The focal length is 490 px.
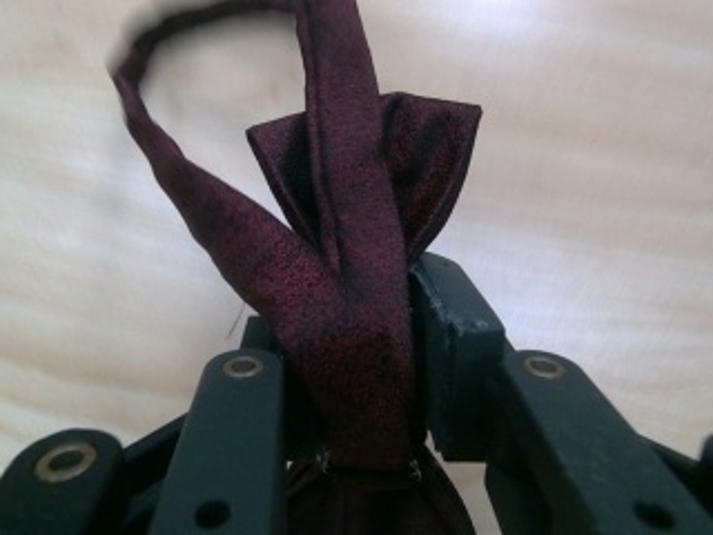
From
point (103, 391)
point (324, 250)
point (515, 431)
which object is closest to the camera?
point (515, 431)

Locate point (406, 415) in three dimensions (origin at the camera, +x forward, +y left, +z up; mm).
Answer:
(82, -8, -25)

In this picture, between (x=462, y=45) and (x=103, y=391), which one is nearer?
(x=103, y=391)

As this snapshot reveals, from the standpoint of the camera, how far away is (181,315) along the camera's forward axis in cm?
14.9

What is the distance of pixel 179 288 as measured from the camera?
151 millimetres

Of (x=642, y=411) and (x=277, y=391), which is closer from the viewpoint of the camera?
(x=277, y=391)

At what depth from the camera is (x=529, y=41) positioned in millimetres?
173

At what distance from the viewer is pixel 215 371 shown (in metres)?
0.071

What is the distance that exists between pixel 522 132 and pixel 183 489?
0.153m

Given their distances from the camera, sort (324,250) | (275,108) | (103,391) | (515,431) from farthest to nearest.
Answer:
(275,108) → (103,391) → (324,250) → (515,431)

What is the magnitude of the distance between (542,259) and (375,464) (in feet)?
0.326

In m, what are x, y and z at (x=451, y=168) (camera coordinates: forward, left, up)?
(0.091, -0.017, 0.018)

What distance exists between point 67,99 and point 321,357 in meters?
0.147

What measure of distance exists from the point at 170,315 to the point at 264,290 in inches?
3.05

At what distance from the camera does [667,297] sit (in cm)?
15.5

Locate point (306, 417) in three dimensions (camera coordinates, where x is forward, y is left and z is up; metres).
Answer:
(0.081, 0.009, -0.025)

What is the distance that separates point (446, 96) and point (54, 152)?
0.135m

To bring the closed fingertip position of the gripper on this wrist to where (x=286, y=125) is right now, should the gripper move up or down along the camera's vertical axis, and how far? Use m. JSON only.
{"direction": "up", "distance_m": 0.033}

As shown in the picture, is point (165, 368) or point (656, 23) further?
point (656, 23)

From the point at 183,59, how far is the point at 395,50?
75mm

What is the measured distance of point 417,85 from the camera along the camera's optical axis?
16.8 cm

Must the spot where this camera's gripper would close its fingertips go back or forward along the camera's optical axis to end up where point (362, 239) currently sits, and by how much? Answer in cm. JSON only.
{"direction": "back", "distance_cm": 2.8}

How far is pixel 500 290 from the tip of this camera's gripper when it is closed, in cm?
5.9

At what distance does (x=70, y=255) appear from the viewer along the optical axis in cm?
15.1

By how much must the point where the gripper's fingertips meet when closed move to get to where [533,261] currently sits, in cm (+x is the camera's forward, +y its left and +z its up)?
(4.4, -5.4, 0.8)

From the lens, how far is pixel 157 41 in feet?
0.551

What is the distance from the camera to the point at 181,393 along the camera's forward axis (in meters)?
0.144
